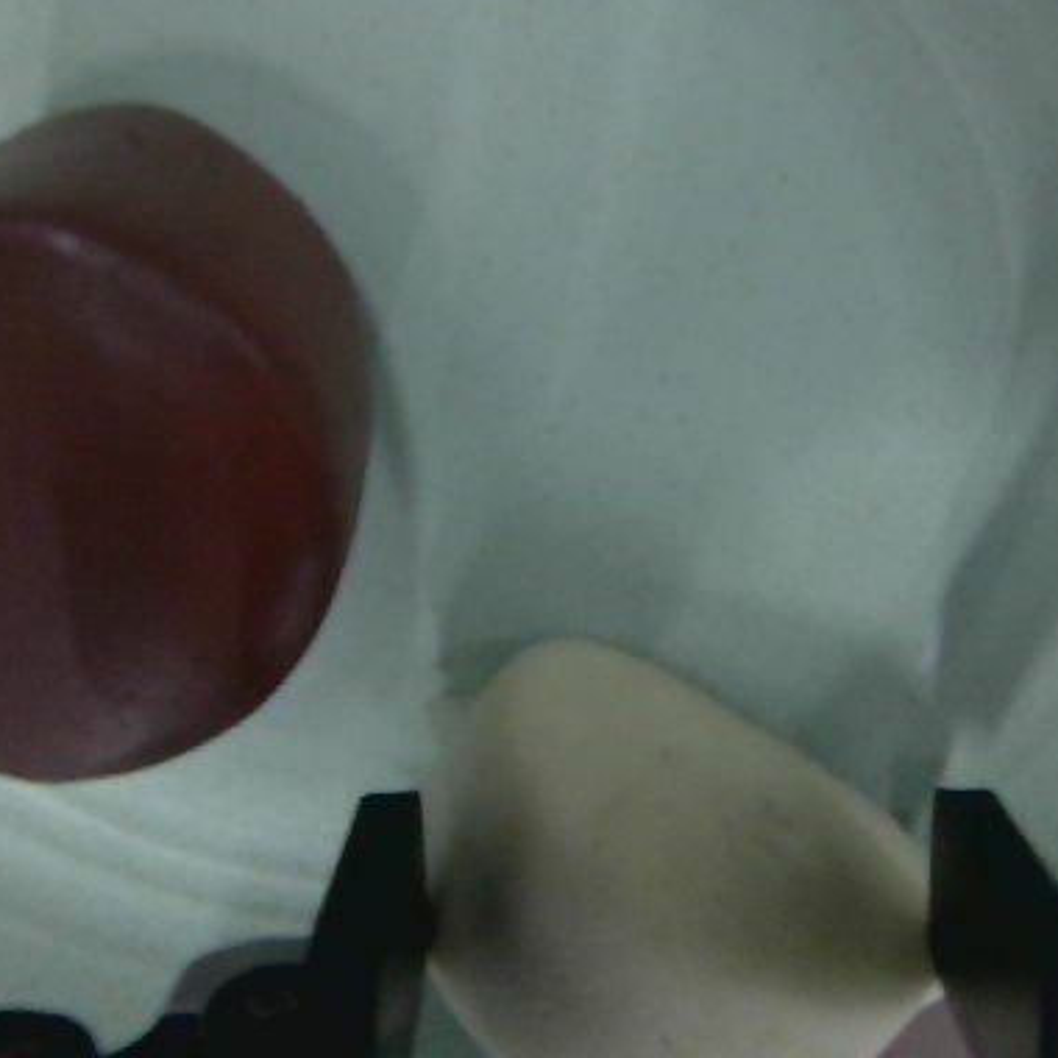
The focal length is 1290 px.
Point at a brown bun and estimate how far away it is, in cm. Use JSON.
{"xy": [96, 477], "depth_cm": 10.8}
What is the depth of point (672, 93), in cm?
13.3
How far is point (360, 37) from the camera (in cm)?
12.9
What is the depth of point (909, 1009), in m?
0.144
